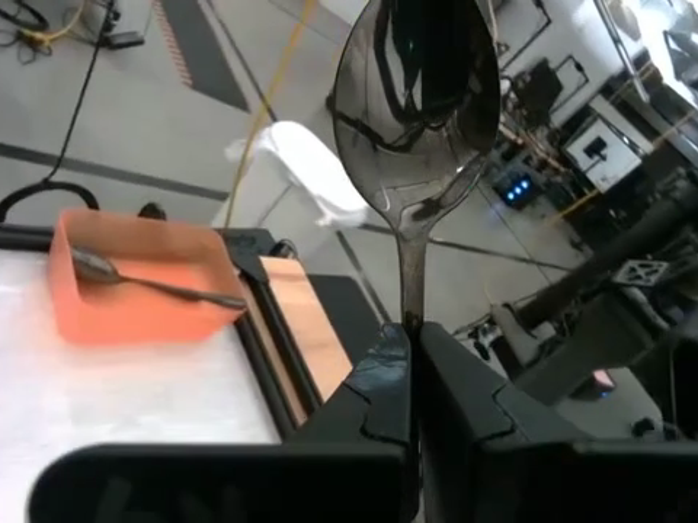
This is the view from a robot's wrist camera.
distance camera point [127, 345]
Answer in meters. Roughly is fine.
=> I'd say 0.49 meters.
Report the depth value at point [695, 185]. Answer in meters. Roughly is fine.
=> 0.73 meters or so.
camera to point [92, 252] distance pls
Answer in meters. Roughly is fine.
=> The depth is 0.51 meters.
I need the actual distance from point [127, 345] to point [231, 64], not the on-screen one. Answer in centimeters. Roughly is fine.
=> Around 327 centimeters.
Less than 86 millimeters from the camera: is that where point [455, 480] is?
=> yes
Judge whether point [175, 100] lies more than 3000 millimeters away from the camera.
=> no
